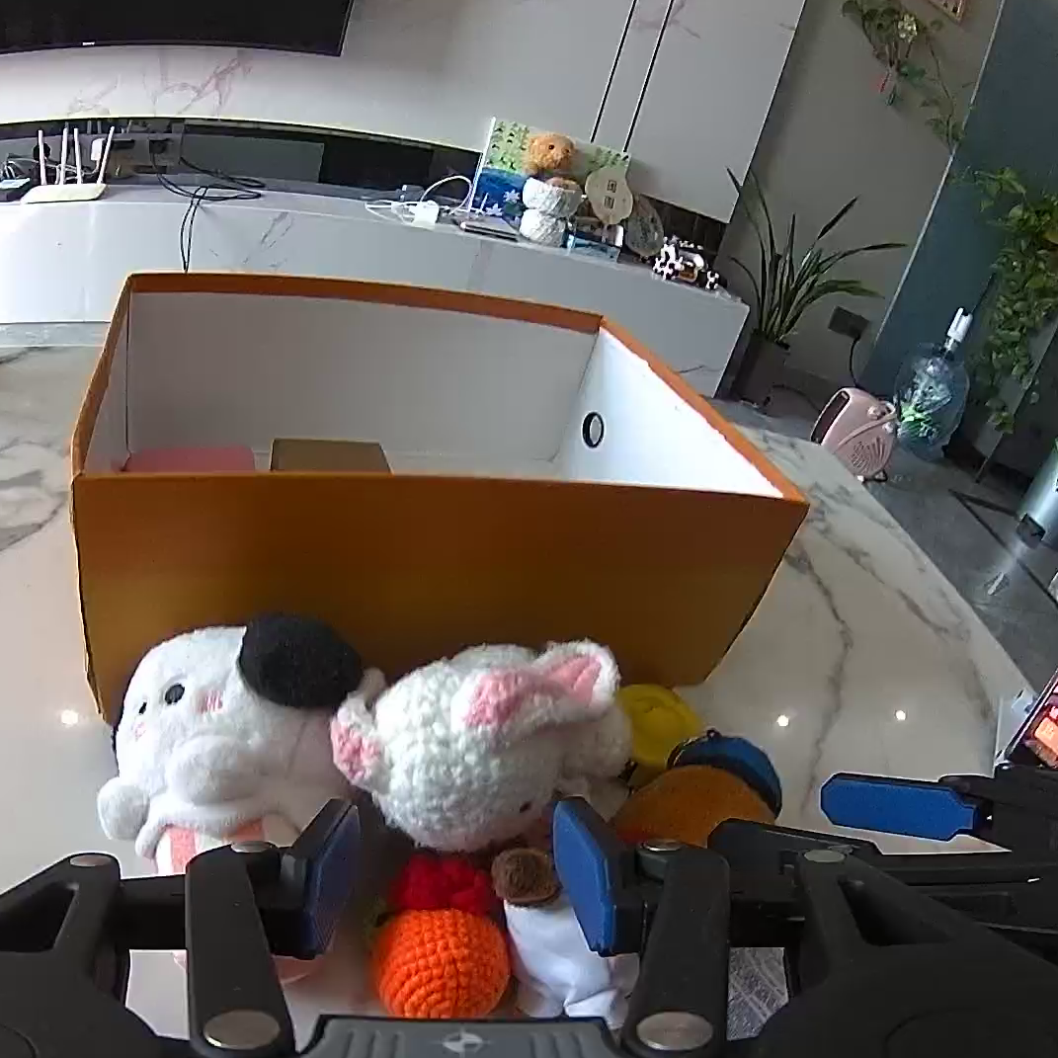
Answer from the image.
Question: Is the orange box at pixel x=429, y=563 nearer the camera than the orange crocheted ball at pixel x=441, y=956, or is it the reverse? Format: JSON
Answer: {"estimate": "orange crocheted ball"}

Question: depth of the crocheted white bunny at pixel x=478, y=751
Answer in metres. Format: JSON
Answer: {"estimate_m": 0.182}

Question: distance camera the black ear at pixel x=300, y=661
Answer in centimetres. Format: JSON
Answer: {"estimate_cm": 20.5}

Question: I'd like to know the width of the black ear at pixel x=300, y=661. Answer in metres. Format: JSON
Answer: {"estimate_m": 0.036}

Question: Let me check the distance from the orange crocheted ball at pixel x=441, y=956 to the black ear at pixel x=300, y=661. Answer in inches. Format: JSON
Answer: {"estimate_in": 3.7}

